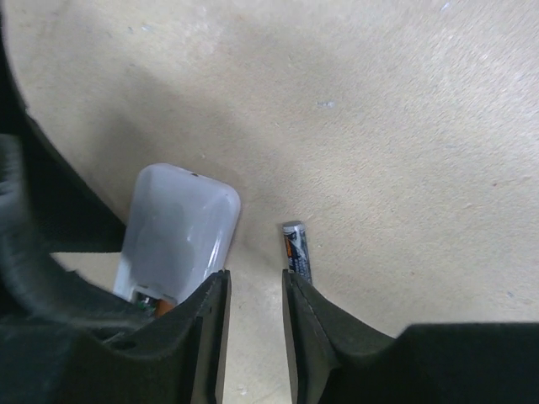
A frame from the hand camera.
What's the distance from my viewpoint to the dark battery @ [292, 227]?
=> I'd say 17.3 centimetres.
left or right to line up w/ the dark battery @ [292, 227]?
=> Right!
